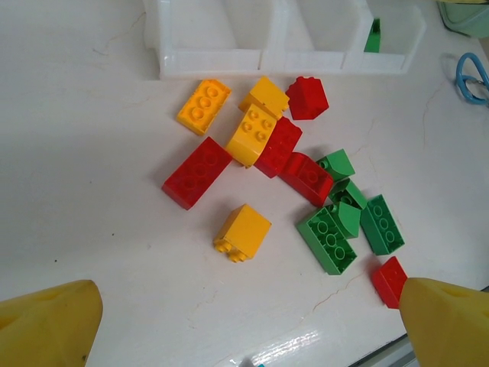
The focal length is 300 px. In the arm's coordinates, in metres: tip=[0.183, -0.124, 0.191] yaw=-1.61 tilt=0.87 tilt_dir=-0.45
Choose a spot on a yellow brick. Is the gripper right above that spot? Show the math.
Yellow brick: pixel (243, 233)
Going straight down, the gripper lands at: (159, 290)
Offset right in the image: about 0.062 m
Offset up in the image: about 0.045 m
Image right, in the arm's axes = (cos(yaw), sin(yaw)) = (cos(-1.61), sin(-1.61)) = (-0.039, -0.999)
Image up, in the arm's axes = (-sin(yaw), cos(yaw)) = (0.999, -0.039)
Move = offset right * image right + offset up * image up = 0.062 * (-0.039, -0.999) + 0.045 * (0.999, -0.039) = (0.043, -0.064) m
Goal = tip + move = (0.183, -0.124) + (0.043, -0.064) = (0.226, -0.188) m
Length of the move = sqrt(0.043^2 + (-0.064)^2) = 0.077 m
Lined up (within 0.02 m)? 0.077 >= 0.02, so no
